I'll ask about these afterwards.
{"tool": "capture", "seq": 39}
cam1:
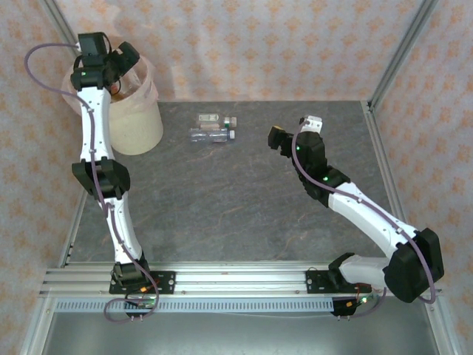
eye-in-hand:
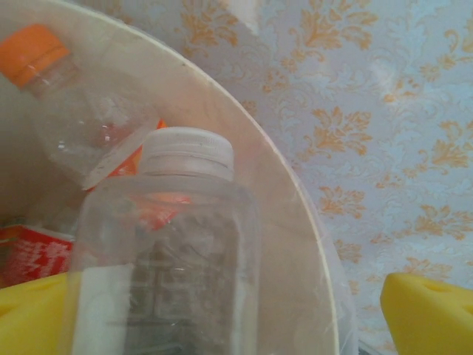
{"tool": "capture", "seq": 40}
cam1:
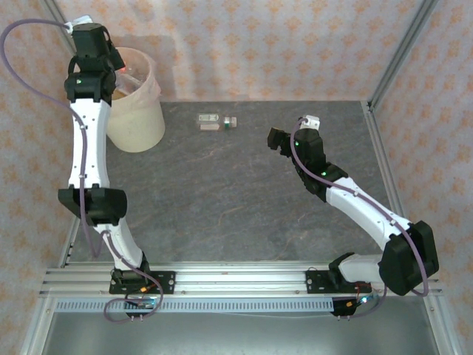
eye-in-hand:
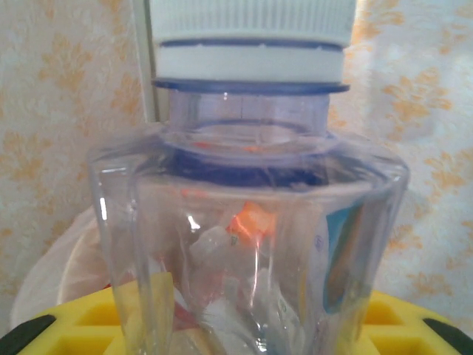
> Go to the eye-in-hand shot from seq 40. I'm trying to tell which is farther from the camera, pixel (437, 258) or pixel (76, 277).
pixel (437, 258)
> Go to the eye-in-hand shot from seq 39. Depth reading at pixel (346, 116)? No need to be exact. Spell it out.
two hundred thirty-six millimetres
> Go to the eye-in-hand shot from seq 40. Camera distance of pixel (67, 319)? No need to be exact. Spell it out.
sixty-two millimetres
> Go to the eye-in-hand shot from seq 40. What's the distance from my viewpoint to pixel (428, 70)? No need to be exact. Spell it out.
two hundred sixty-one millimetres
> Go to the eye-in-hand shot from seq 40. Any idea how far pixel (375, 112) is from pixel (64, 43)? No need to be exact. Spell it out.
three hundred ten millimetres
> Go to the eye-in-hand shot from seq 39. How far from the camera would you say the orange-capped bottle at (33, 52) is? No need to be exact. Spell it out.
one hundred thirty-seven millimetres
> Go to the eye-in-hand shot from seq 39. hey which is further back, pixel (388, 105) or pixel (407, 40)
pixel (388, 105)
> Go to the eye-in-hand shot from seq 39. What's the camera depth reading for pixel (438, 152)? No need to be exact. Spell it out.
two hundred thirty millimetres
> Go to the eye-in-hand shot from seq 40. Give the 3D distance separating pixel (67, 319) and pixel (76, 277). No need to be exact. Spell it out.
two hundred fourteen millimetres
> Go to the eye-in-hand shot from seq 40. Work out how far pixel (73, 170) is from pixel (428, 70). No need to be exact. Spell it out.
three hundred seventy-four millimetres
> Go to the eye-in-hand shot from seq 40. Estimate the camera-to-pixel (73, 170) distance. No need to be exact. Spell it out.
three hundred twenty-four millimetres
